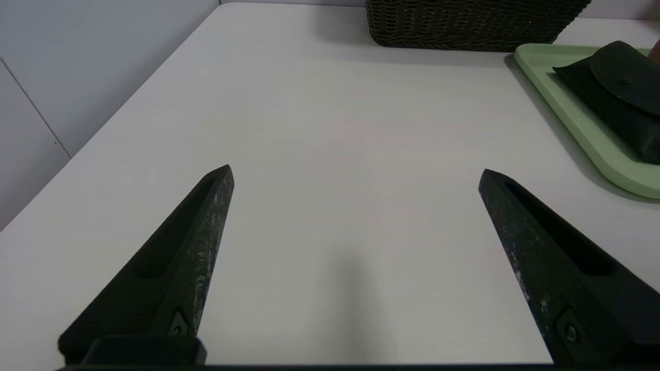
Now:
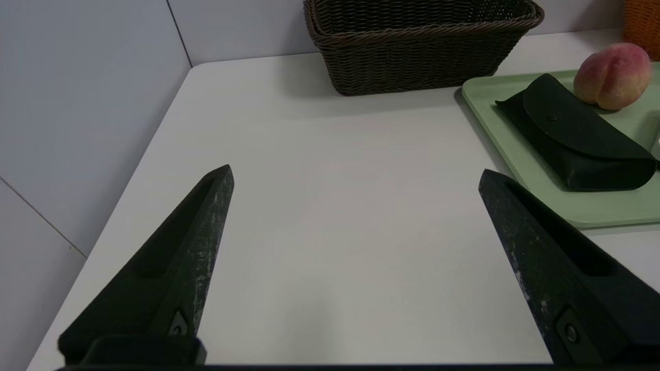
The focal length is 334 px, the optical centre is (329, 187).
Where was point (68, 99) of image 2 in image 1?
out of view
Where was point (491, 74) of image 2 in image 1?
[549, 42]
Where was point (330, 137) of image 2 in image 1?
[364, 80]
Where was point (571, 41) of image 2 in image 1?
[638, 27]
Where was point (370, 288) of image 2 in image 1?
[399, 230]
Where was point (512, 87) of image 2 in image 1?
[573, 57]
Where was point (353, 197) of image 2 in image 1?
[386, 138]
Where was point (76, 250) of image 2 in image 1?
[61, 147]
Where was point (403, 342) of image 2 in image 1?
[437, 293]
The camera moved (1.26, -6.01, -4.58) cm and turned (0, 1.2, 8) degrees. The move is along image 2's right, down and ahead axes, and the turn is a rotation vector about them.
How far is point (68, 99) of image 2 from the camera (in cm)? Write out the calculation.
In image 1: out of view, so can't triangulate
Depth ~ 32.2 cm
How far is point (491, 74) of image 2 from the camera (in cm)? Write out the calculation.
In image 1: (549, 42)
Lens distortion: small
Without the rotation = (549, 42) rotated by (0, -1.2, -8) degrees = (517, 15)
Shift in y = 15 - 74 = -59 px
Pixels from centre = 15 - 187 = -172 px
Depth = (focal length * move down - pixels from centre * move ahead) / shift = (334 * (-6.01) - (-172) * (-4.58)) / (-59) = (-2007.34 - 787.76) / (-59) = -2795.1 / (-59) = 47.4 cm
